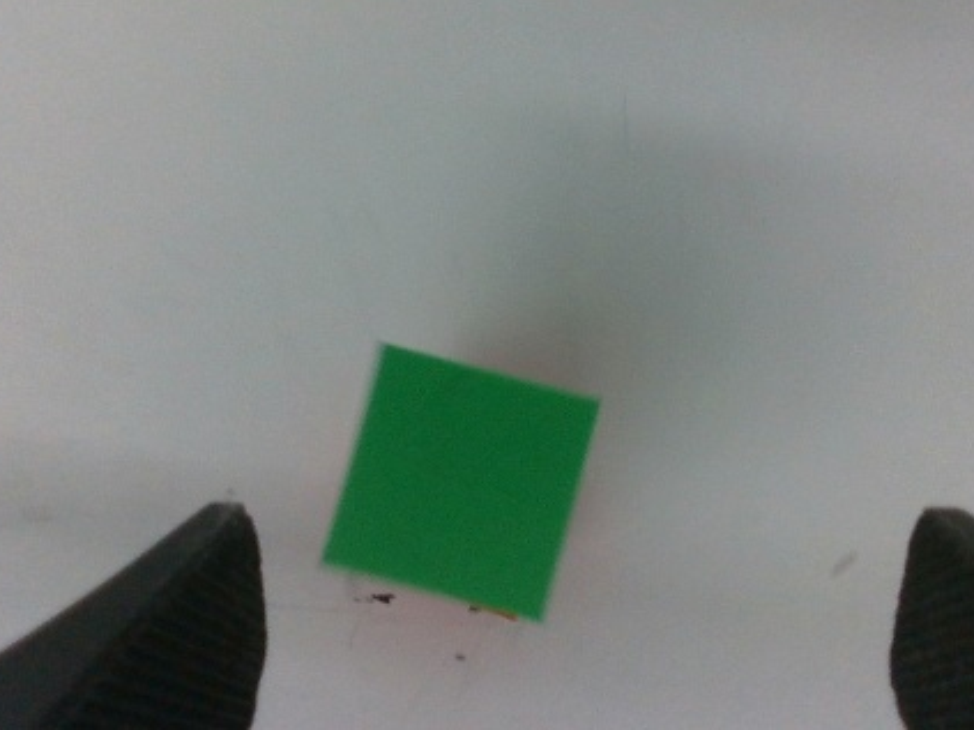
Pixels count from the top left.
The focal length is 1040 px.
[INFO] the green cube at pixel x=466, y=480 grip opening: 4.4 centimeters.
